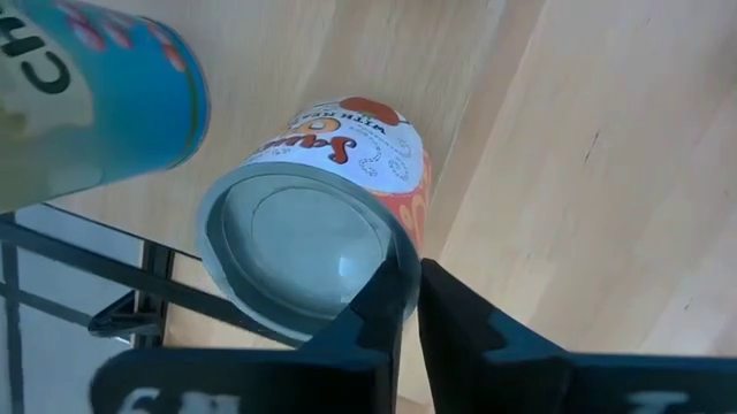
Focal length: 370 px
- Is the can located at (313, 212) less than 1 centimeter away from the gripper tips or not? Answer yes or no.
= no
